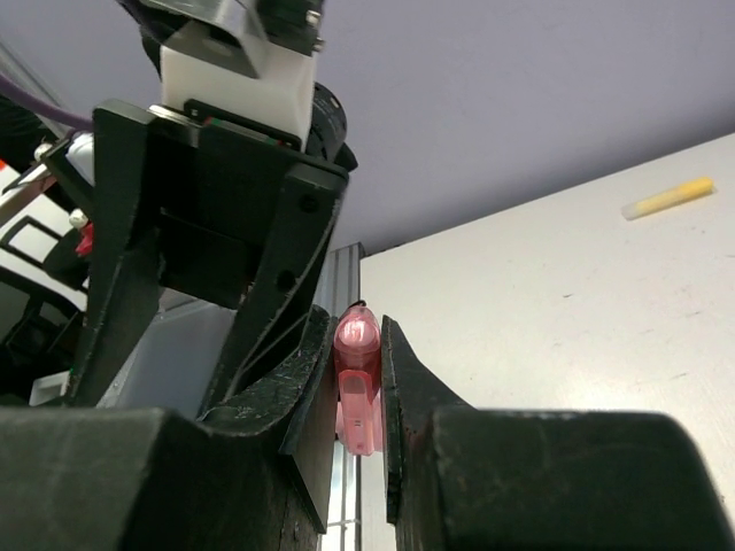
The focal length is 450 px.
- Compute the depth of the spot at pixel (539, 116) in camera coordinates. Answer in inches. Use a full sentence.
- The distance between the lens and the spot at pixel (539, 116) is 28.2 inches.
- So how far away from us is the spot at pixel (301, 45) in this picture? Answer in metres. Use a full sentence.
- From the viewpoint of this photo, the spot at pixel (301, 45) is 0.156 metres away.
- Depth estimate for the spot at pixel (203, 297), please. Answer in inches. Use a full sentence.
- From the lens, the spot at pixel (203, 297) is about 9.1 inches away.
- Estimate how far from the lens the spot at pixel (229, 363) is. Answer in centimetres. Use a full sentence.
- From the viewpoint of this photo, the spot at pixel (229, 363) is 17.6 centimetres away.
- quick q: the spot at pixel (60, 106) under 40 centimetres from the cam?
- no
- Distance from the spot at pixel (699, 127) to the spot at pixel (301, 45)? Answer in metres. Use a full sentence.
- Between the spot at pixel (301, 45) and the spot at pixel (699, 127), the distance is 0.816 metres.
